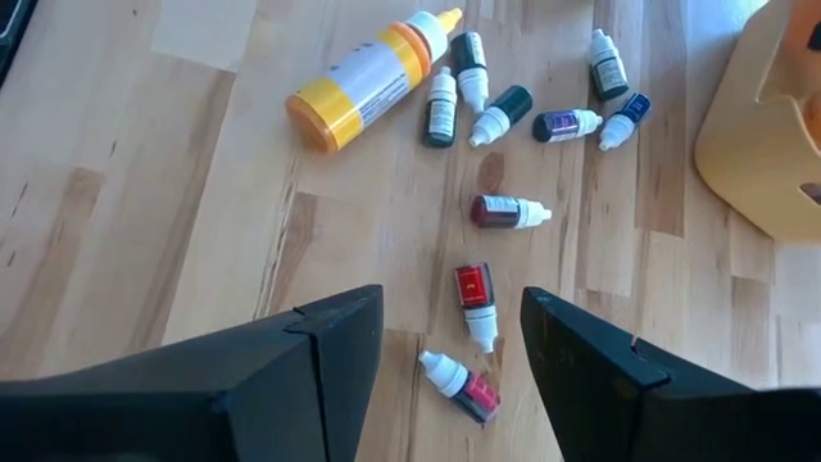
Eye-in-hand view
Operator: Please state where the bottle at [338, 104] is relative to the camera as three numbers (x, y, z) in m, using axes x forward, y right, z up.
Robot: (0.203, -0.038, 0.062)
